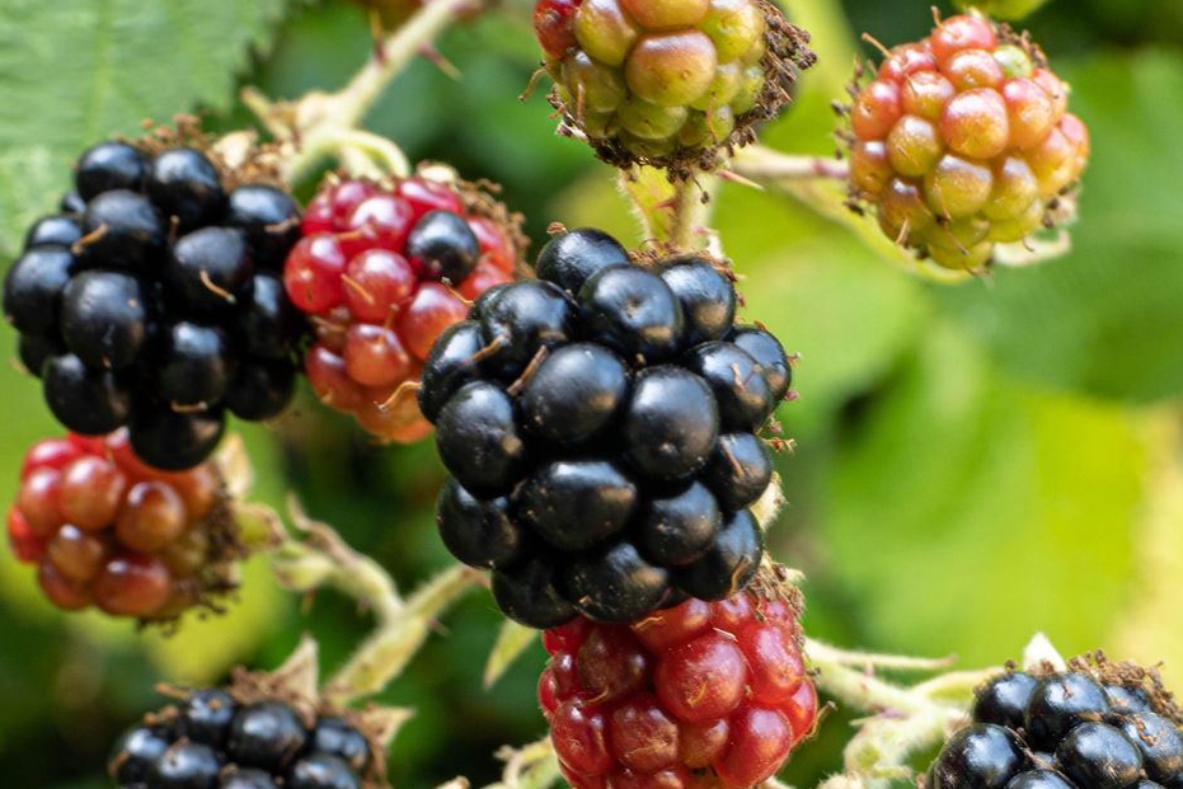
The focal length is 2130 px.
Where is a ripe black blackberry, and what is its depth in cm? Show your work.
Location: (605, 433)
Edges: (583, 614), (625, 249)
Size in the image = √((625 − 583)² + (614 − 249)²) = 367 px
Physical size ≈ 2.2 cm
Depth = focal length × physical size ÷ size in the image = 2130 × 2.2 ÷ 367 = 12.8 cm
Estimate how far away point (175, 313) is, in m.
0.150
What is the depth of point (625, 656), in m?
0.134
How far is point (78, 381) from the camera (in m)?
0.149
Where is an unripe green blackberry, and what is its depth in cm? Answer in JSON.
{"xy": [663, 40], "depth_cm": 12.8}
